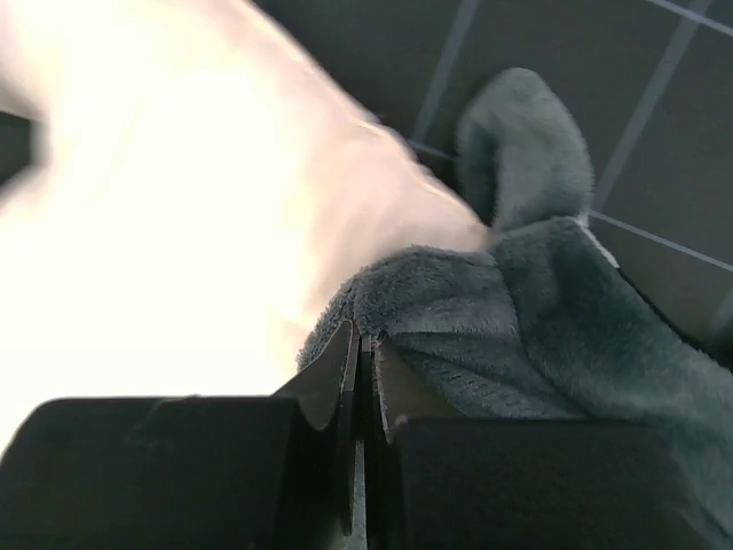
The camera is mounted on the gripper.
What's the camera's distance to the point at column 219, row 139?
~19.5 cm
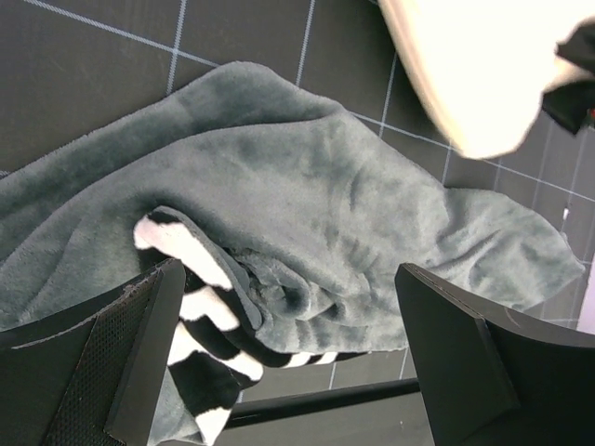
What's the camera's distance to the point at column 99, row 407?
~8.5 cm
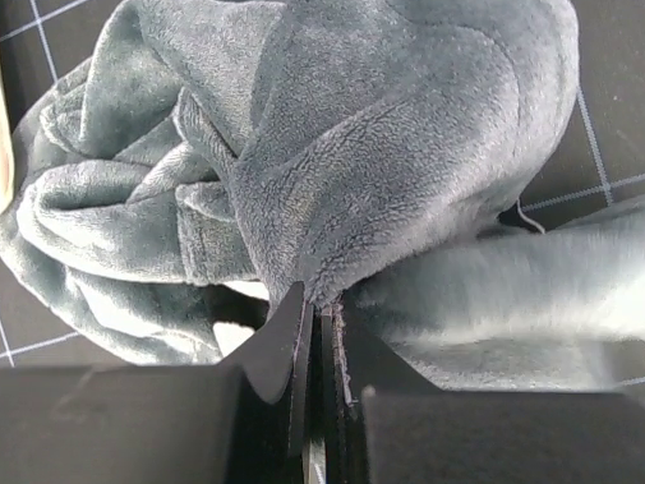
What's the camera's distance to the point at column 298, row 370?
~8.9 cm
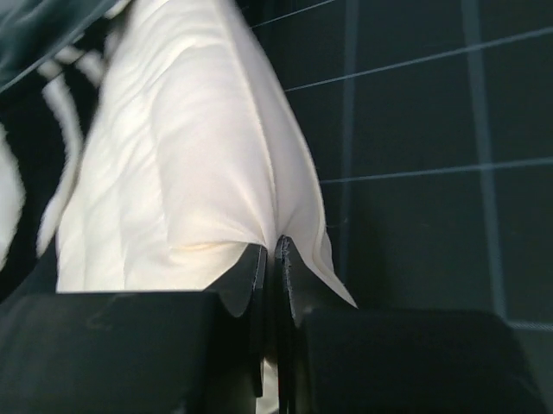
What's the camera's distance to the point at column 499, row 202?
~23.0 cm
